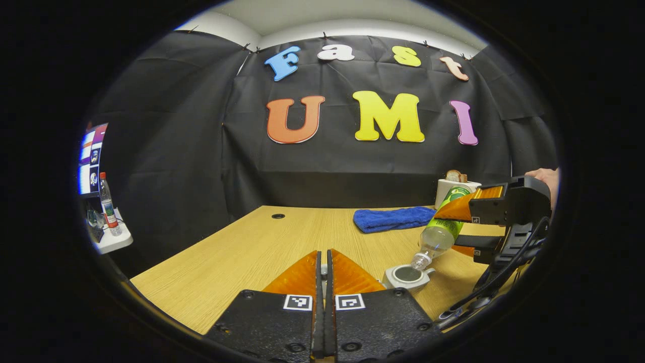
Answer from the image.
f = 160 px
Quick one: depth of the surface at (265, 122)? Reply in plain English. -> From the lens, the surface at (265, 122) is about 29.6 in away.
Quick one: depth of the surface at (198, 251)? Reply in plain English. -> From the lens, the surface at (198, 251) is about 10.9 in away.
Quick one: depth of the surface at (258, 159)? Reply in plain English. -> From the lens, the surface at (258, 159) is about 29.8 in away.
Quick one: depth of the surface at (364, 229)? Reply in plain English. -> From the lens, the surface at (364, 229) is about 18.0 in away.
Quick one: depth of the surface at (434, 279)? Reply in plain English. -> From the lens, the surface at (434, 279) is about 7.8 in away.
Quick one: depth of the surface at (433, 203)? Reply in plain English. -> From the lens, the surface at (433, 203) is about 26.9 in away.
